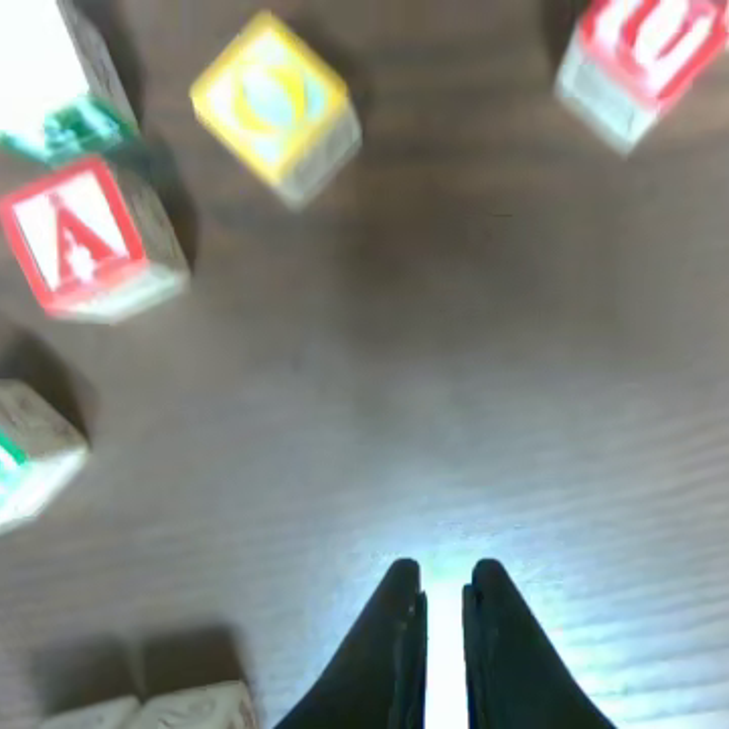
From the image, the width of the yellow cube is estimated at four centimetres.
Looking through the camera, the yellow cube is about sixteen centimetres away.
